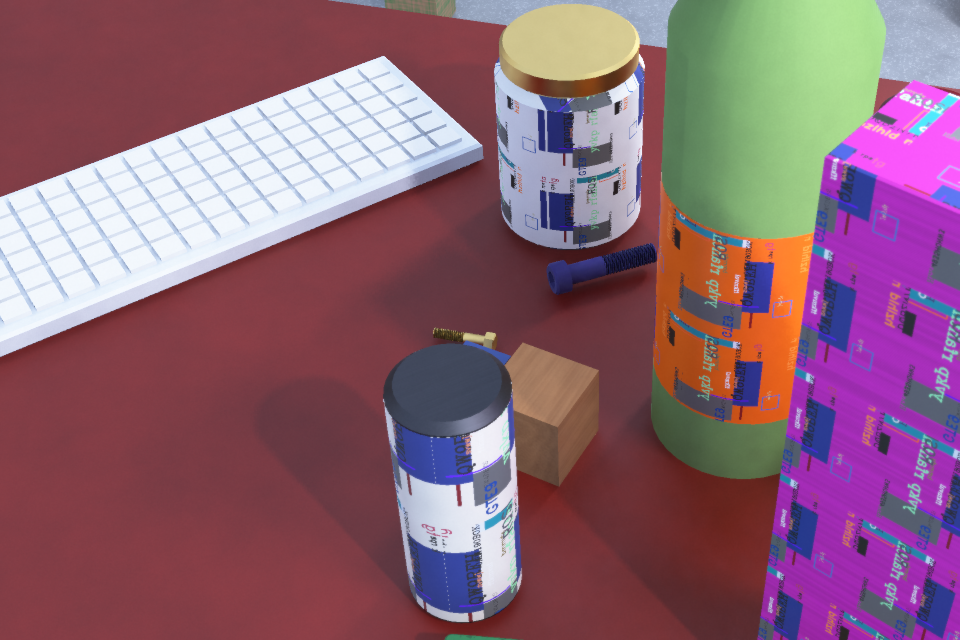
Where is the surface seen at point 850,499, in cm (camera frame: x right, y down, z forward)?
(13.1, 6.3, 50.2)

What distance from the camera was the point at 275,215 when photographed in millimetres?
862

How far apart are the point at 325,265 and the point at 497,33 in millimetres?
272

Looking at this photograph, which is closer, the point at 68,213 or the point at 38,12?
the point at 68,213

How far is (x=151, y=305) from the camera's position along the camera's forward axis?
2.719 ft

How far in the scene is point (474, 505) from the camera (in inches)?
23.46

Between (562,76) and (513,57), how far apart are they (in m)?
0.033

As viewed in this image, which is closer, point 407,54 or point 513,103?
point 513,103

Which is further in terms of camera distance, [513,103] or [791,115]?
[513,103]

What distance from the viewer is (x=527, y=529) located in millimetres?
693

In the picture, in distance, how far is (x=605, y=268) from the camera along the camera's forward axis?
814mm

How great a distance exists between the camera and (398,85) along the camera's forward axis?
0.954 m

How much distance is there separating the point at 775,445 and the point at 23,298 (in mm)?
428

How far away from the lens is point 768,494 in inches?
27.62

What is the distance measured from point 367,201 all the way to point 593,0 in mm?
1832

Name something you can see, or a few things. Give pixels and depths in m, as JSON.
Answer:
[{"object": "can", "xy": [456, 479], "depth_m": 0.582}, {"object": "keyboard", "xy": [215, 195], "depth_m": 0.877}]

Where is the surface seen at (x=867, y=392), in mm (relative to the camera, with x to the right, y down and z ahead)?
(127, 24, 467)

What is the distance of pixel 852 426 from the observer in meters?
0.481
